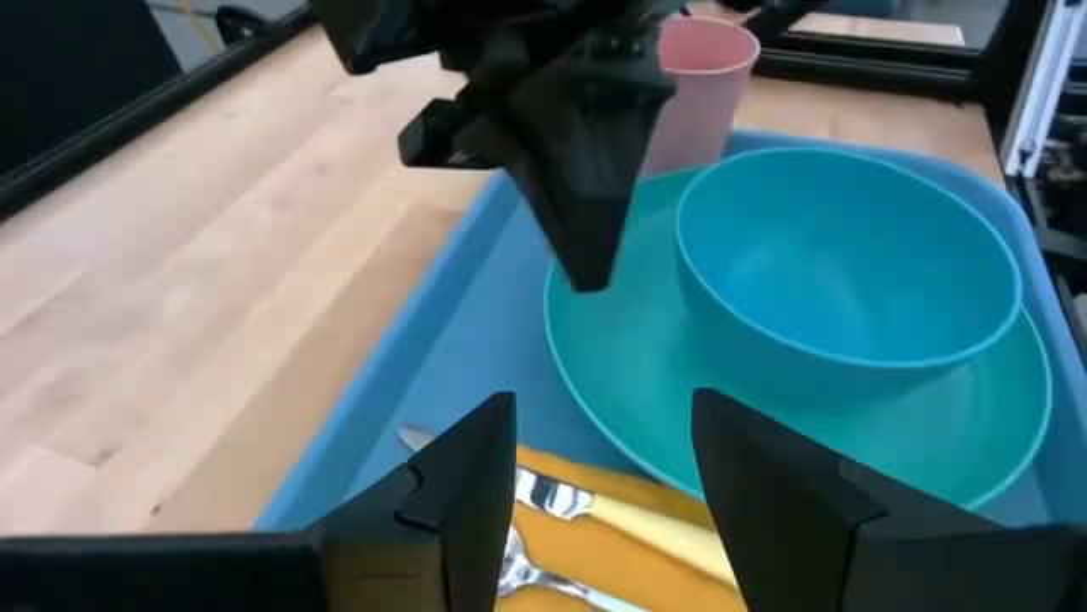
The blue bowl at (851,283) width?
In reality, the blue bowl at (851,283) is 0.147 m wide.
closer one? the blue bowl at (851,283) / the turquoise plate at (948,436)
Of the blue bowl at (851,283) and the turquoise plate at (948,436), the one in front from the camera's view is the turquoise plate.
